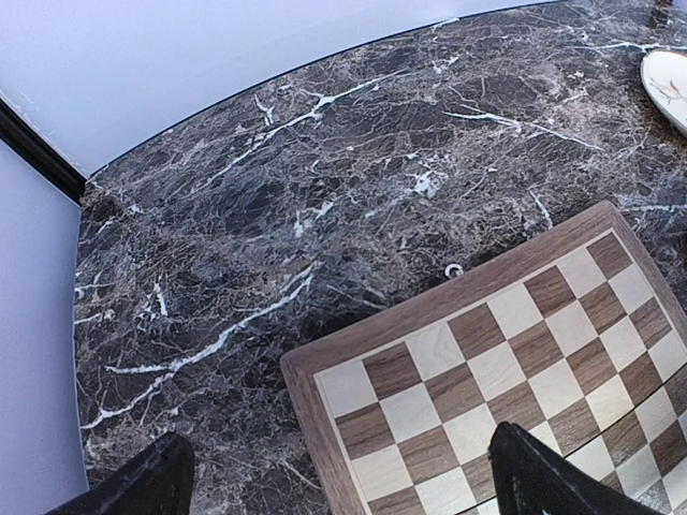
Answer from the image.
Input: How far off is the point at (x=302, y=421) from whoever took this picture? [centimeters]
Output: 22.6
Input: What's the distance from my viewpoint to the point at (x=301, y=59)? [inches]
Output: 17.6
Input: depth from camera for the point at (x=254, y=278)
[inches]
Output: 12.2
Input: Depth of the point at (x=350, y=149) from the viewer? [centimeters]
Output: 34.9
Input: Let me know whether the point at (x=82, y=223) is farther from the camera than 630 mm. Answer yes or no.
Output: no
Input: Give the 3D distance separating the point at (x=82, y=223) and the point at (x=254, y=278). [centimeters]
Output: 29.1
